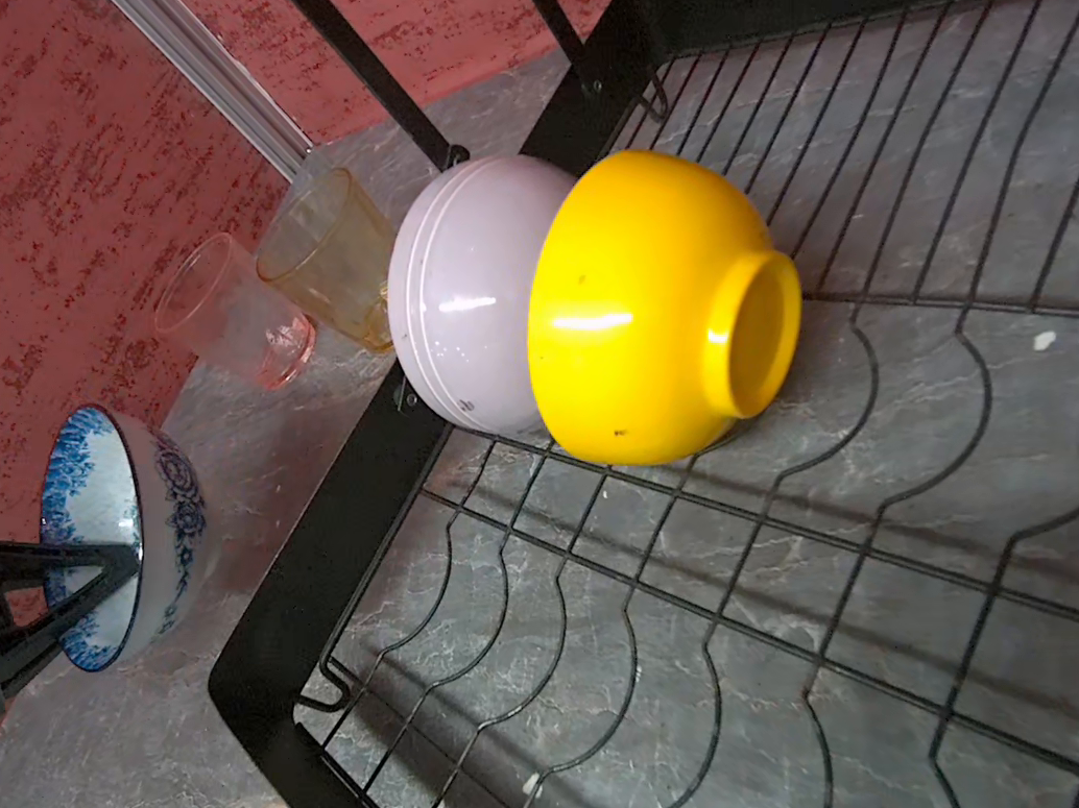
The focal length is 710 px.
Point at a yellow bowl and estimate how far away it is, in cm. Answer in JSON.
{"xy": [664, 299], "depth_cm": 21.9}
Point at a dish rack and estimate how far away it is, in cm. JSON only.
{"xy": [588, 694], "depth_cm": 27.9}
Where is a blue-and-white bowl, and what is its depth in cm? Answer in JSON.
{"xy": [108, 482], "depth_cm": 37.3}
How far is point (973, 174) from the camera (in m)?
0.279
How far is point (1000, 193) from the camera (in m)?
0.266
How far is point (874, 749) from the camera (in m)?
0.216
